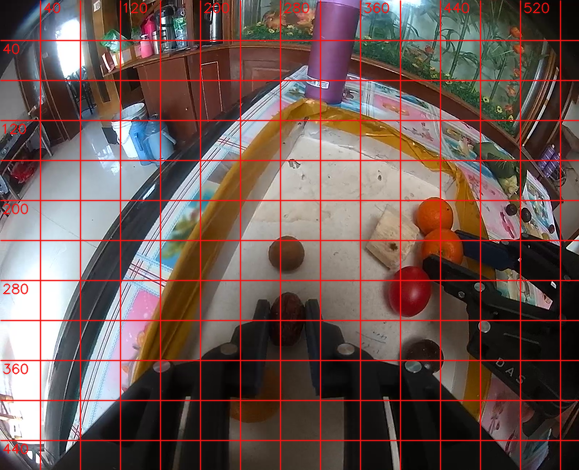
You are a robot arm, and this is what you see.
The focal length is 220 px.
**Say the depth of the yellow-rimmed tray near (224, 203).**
Approximately 11.5 centimetres.

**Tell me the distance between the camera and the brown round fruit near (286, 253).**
Approximately 12.7 centimetres.

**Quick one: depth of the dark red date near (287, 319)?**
Approximately 11.2 centimetres.

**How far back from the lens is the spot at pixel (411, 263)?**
Approximately 15.1 centimetres.

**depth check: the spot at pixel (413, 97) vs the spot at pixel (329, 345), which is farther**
The spot at pixel (413, 97).

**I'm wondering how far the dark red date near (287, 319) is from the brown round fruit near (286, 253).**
Approximately 3.7 centimetres.

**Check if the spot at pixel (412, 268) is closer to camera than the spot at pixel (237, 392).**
No.

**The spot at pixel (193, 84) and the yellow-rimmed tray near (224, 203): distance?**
Approximately 130.6 centimetres.

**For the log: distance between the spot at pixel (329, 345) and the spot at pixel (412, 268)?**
Approximately 7.9 centimetres.

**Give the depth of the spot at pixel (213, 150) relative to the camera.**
Approximately 19.6 centimetres.

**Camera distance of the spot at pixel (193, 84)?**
Approximately 91.9 centimetres.

